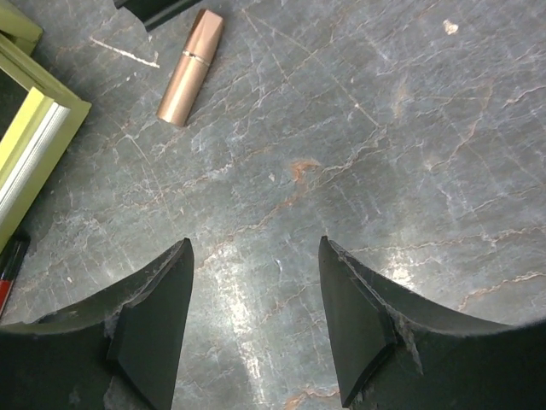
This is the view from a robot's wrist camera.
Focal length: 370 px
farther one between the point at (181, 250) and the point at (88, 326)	the point at (181, 250)
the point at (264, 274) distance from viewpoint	0.259 metres
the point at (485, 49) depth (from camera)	0.225 metres
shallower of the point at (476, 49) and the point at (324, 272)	the point at (324, 272)
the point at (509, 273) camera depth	0.224 metres
